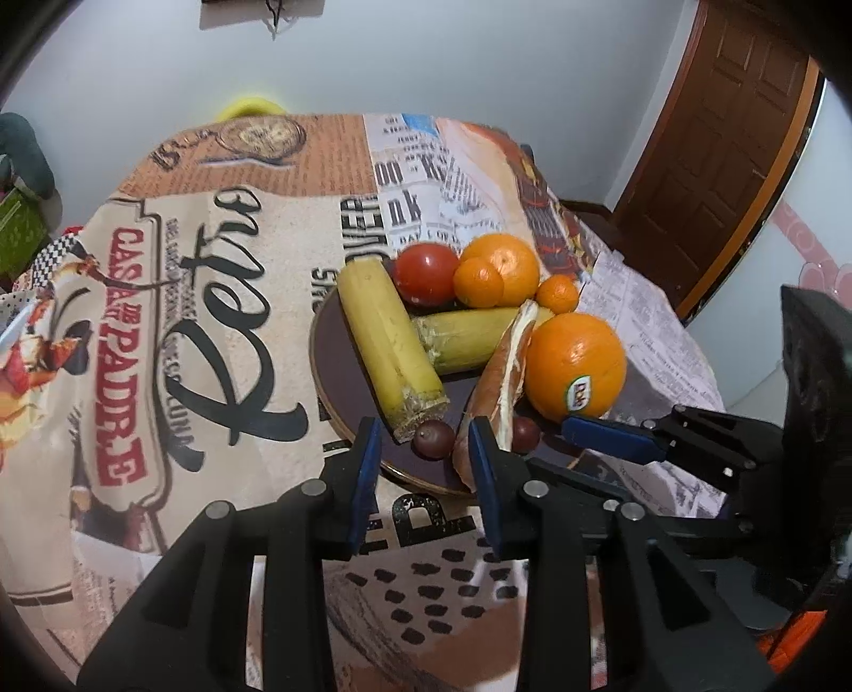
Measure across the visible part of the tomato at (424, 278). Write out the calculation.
Actual size ≈ 4.6 cm
Edges: (421, 307), (429, 242)
Size in the image = √((429 - 421)² + (307 - 242)²) = 65 px
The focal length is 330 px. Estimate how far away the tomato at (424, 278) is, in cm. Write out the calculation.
Depth = focal length · actual size / size in the image = 330 · 4.6 / 65 = 23.4 cm
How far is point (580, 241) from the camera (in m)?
0.372
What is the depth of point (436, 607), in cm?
11.9
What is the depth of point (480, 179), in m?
0.369
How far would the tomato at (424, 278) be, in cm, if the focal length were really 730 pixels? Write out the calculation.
Depth = focal length · actual size / size in the image = 730 · 4.6 / 65 = 51.7 cm
